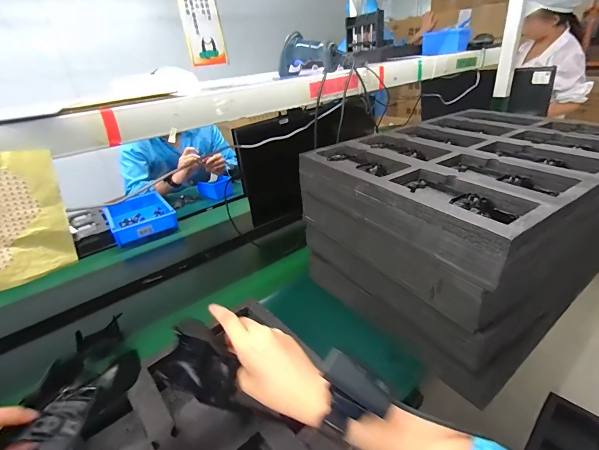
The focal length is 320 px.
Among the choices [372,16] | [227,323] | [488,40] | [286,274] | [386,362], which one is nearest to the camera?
[227,323]

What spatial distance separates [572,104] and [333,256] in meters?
1.542

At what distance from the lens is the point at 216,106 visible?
535mm

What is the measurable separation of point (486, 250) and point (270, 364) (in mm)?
280

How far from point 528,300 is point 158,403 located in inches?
21.72

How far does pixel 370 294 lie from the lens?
65.7 centimetres

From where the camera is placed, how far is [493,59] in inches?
43.32

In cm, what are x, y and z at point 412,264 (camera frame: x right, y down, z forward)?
(17.4, 6.1, 49.0)

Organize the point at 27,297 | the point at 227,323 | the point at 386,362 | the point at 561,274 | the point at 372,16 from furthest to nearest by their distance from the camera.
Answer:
the point at 372,16
the point at 27,297
the point at 386,362
the point at 561,274
the point at 227,323

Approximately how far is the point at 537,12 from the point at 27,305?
2.227 metres

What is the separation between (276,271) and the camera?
836 mm

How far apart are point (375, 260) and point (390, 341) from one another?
0.567 ft

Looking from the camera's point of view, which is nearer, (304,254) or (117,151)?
(304,254)

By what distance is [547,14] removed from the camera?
56.13 inches

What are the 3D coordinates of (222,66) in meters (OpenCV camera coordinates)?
(-0.623, -1.280, 2.586)

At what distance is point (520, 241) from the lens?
1.203 feet

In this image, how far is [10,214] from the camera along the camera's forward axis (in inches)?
16.78

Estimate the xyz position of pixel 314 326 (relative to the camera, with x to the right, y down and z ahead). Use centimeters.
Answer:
(3.2, 22.1, 70.0)

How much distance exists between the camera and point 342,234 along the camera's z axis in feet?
2.141

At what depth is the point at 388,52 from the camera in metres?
1.021

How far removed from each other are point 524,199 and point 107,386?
1.763 feet

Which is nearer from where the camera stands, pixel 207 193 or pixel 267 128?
pixel 267 128

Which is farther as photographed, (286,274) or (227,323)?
(286,274)
